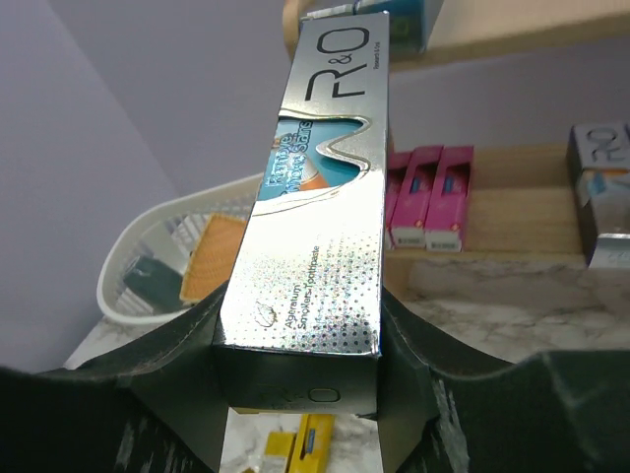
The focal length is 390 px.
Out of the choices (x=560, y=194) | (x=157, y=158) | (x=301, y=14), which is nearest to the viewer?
(x=301, y=14)

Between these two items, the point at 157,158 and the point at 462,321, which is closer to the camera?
the point at 462,321

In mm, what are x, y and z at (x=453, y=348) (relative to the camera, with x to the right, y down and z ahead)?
(31, 25, 88)

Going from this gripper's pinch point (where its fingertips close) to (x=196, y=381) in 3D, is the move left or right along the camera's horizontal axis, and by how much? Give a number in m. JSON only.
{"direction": "left", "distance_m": 0.023}

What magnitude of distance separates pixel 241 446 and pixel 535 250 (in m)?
0.464

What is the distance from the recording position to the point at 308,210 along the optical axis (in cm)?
13.1

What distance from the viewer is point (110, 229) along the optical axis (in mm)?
907

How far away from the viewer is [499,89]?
600 millimetres

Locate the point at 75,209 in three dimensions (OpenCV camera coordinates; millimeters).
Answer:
(-526, -63, 831)

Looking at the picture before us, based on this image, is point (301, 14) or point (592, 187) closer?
point (301, 14)

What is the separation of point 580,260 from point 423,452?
0.371 m

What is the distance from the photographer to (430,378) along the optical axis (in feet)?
0.221

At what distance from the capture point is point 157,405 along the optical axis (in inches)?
2.79

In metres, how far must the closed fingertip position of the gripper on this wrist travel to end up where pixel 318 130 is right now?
0.064

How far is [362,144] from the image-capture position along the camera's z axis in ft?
0.481

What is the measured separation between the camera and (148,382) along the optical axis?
68 mm

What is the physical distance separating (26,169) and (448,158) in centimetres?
77.8

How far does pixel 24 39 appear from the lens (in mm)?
738

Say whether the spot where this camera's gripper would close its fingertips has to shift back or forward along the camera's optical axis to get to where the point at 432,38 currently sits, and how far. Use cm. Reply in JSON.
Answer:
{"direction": "forward", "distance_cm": 13.6}

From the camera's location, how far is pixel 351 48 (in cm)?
18.8

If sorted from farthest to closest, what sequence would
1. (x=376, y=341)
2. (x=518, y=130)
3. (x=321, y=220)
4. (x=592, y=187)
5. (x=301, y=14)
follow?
(x=518, y=130)
(x=592, y=187)
(x=301, y=14)
(x=321, y=220)
(x=376, y=341)

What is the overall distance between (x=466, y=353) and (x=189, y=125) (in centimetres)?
92.4

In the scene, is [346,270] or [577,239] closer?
[346,270]

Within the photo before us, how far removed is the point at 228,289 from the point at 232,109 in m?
0.778

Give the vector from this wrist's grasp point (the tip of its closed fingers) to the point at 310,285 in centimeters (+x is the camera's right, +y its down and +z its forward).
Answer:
(0.4, -0.6, -3.6)

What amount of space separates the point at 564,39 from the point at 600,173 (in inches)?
7.32

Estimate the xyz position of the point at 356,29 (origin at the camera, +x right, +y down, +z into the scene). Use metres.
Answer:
(0.020, -0.107, 0.197)
